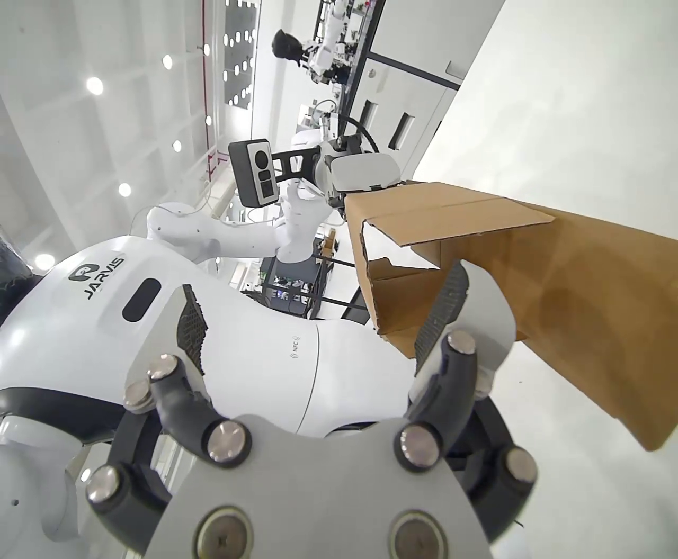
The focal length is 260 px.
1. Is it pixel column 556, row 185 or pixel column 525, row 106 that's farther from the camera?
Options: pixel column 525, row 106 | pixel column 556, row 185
pixel column 525, row 106
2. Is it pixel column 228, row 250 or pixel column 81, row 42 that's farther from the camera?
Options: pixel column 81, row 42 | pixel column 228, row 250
pixel column 81, row 42
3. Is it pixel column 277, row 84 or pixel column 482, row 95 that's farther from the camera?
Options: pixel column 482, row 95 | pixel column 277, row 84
pixel column 277, row 84
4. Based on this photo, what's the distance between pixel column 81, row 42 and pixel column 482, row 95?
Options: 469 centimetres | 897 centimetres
469 centimetres
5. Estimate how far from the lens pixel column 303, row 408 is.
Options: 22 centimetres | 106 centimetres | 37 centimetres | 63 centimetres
37 centimetres
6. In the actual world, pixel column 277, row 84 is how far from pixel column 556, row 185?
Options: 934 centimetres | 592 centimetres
592 centimetres
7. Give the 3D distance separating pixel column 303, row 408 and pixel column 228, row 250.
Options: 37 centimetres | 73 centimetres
37 centimetres
